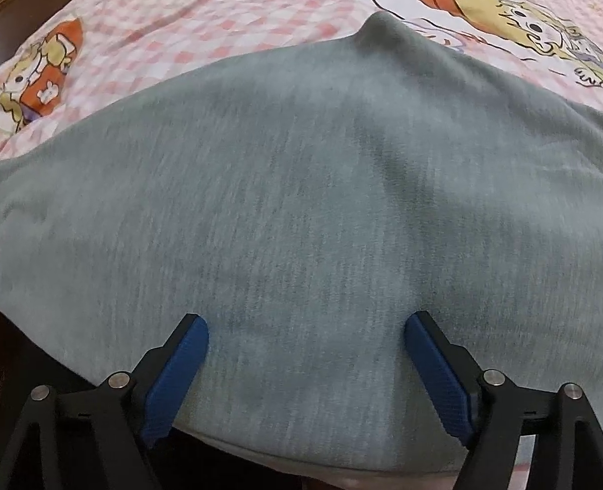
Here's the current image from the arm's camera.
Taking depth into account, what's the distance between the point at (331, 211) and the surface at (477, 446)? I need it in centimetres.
Estimated: 9.4 centimetres.
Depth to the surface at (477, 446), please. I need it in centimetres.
4.8 centimetres.
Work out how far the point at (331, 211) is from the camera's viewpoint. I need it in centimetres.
About 11.7 centimetres.
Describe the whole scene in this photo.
A piece of plain grey-green fabric is spread over a pink and white checked cloth with cartoon characters printed on it. Two dark gripper fingers with blue pads reach in from the bottom of the view. The area below the fabric's lower left edge is dark.
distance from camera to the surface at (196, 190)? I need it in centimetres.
Roughly 13.2 centimetres.
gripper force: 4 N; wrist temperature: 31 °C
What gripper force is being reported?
The reported gripper force is 4 N.
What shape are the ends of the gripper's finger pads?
The ends of the pads are rounded.
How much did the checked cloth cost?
The photo can't show what the checked cloth cost.
